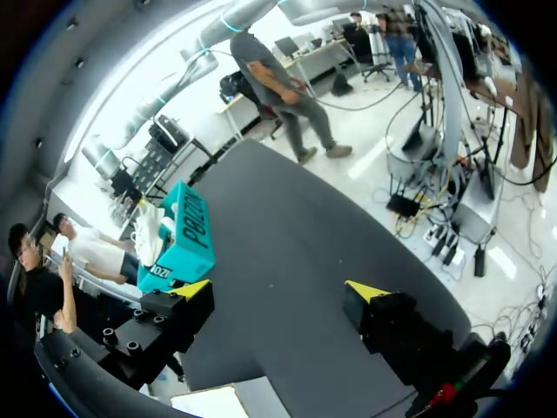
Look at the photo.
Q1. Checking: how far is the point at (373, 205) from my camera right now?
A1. 106.6 centimeters

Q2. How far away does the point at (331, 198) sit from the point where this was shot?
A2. 44.9 centimeters

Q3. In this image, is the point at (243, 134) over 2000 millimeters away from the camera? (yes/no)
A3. Yes

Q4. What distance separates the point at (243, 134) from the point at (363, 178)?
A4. 251.5 centimeters

